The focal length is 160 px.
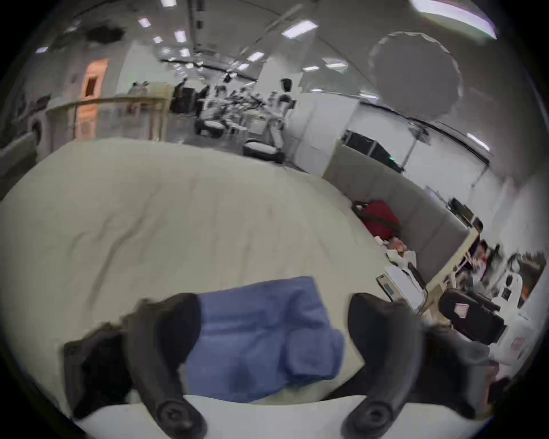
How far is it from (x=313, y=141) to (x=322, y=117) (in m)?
0.549

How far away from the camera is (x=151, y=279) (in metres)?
0.205

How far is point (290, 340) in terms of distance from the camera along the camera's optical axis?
20.8 centimetres

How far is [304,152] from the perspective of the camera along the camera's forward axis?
3.152 meters

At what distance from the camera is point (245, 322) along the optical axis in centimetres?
21.9

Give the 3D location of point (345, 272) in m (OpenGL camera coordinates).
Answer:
(0.201, -0.150, -0.420)

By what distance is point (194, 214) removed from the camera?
0.381m

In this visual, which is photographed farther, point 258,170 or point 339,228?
point 258,170

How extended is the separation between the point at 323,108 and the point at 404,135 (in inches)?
186.94

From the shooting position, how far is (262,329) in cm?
22.1

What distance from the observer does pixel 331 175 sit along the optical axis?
4.052ft

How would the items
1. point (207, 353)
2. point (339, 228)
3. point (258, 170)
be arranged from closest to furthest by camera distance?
point (207, 353)
point (339, 228)
point (258, 170)

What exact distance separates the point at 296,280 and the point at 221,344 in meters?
0.199

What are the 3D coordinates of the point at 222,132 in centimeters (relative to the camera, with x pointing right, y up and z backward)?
(-117.7, 198.3, -323.4)

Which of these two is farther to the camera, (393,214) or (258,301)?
(393,214)

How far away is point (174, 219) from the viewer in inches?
13.27

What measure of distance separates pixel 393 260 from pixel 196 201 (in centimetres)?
80.4

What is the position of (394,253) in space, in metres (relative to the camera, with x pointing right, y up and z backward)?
(0.542, -0.151, -0.597)

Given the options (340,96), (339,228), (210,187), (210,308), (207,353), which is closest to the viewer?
(207,353)

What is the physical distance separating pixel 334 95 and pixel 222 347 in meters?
3.591

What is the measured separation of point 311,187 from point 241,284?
2.704ft

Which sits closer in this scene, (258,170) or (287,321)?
(287,321)

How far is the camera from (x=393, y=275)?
1.661ft
